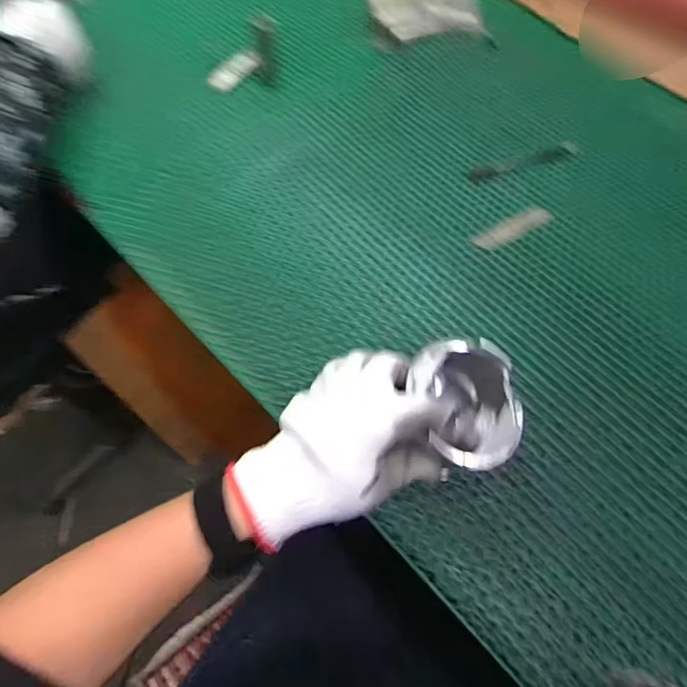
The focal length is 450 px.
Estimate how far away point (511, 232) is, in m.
0.515
